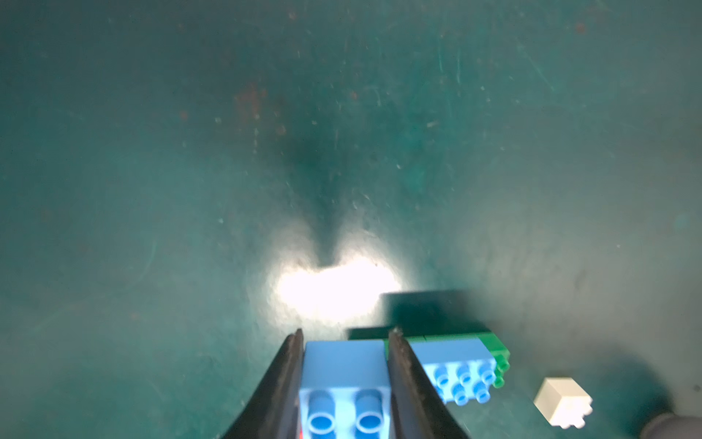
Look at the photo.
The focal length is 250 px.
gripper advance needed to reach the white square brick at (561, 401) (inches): 2.6
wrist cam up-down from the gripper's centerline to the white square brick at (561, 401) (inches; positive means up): -6.2
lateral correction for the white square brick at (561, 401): right
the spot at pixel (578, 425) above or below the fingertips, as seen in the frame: below
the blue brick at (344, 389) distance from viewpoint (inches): 3.2
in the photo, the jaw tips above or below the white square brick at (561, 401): above
